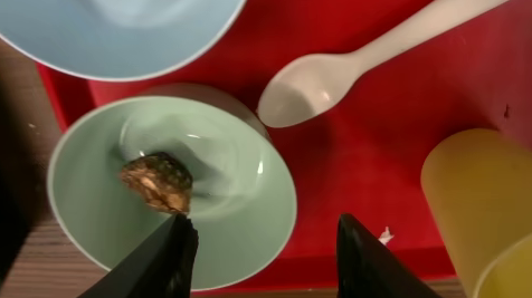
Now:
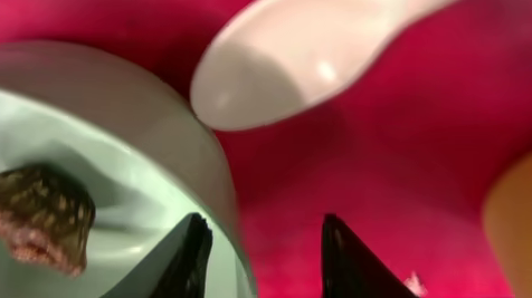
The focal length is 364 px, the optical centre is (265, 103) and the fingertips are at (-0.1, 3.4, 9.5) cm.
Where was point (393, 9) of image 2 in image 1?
[359, 64]
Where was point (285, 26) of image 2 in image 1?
[305, 74]
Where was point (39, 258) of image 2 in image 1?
[163, 206]
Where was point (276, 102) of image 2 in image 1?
[301, 112]
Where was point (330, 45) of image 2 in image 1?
[326, 83]
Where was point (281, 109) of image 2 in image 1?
[303, 116]
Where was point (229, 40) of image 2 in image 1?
[278, 82]
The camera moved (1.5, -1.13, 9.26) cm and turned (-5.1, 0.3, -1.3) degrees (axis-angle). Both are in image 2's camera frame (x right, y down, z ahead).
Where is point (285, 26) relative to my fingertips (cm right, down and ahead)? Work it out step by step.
In image 1: (305, 74)
Lens distortion: small, but the parallax is too slight for a reliable depth
Depth by eye ≈ 8.8 cm
Right of the camera = (x - centre x) · depth / focal length = (285 - 265) · 8.8 / 364 = 0.5 cm
Down from the camera = (y - centre y) · depth / focal length = (26 - 103) · 8.8 / 364 = -1.9 cm
From the fingertips = (right, down, depth) - fingertips = (0.5, -1.9, 8.8) - (-0.1, 3.4, 9.5) = (0.6, -5.3, -0.7) cm
Between the fingers? no
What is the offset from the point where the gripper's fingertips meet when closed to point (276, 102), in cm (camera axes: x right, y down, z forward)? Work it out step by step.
In image 1: (301, 112)
Lens distortion: small
Corrected for the turn = (301, 112) rotated by (5.1, -0.3, 1.3) degrees = (299, 80)
Disparity in x = 299 - 276 = 23 px
Pixels from centre = 299 - 265 = 34 px
Depth = (focal length · move right - pixels from centre · move ahead) / disparity = (364 · 1.5 - 34 · 9.26) / 23 = (546 - 314.84) / 23 = 231.16 / 23 = 10.1 cm
Right of the camera = (x - centre x) · depth / focal length = (276 - 265) · 10.1 / 364 = 0.3 cm
Down from the camera = (y - centre y) · depth / focal length = (102 - 103) · 10.1 / 364 = 0.0 cm
From the fingertips = (right, down, depth) - fingertips = (0.3, 0.0, 10.1) - (-0.1, 3.4, 9.5) = (0.4, -3.4, 0.6) cm
Between the fingers? no
